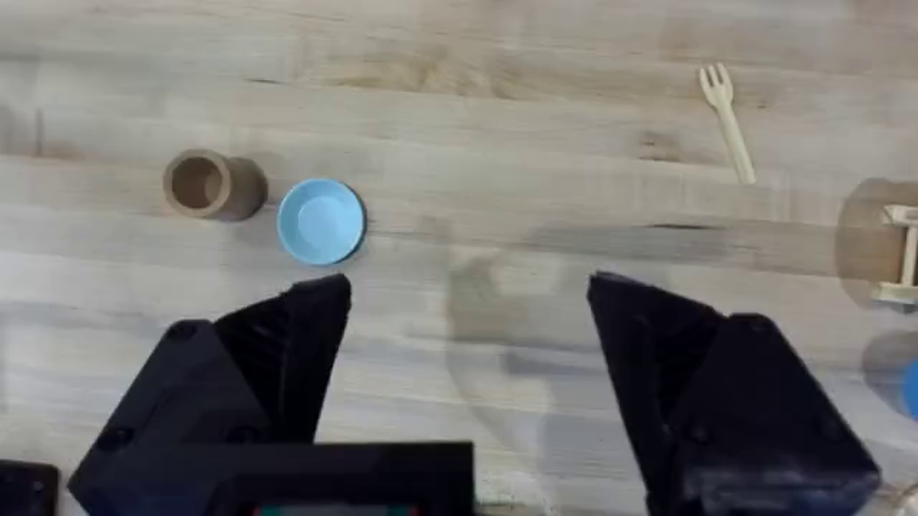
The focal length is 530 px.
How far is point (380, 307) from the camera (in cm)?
48.3
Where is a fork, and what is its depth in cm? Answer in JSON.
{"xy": [712, 76], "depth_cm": 47.4}
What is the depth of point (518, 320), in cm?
47.8
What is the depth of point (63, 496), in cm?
48.7
